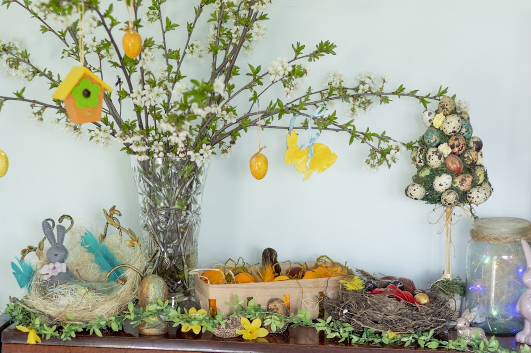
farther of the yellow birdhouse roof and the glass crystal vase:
the glass crystal vase
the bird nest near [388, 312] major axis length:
0.2 m
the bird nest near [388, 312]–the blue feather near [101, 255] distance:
0.5 m
